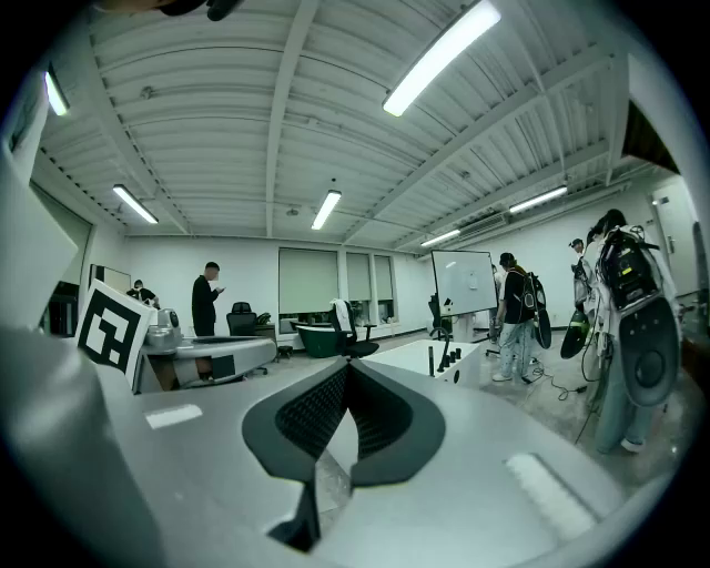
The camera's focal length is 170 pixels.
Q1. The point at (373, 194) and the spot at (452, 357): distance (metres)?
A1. 2.55

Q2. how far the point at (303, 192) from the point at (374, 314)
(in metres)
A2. 3.46

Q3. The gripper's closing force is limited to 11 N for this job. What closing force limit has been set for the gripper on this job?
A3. 11 N

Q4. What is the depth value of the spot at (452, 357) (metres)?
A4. 1.08

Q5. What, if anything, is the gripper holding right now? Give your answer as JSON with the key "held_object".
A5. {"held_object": null}

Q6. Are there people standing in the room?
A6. Yes, several people are standing around the room.

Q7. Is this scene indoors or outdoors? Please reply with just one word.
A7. Indoors

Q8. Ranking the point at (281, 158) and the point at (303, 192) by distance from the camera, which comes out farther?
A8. point at (303, 192)

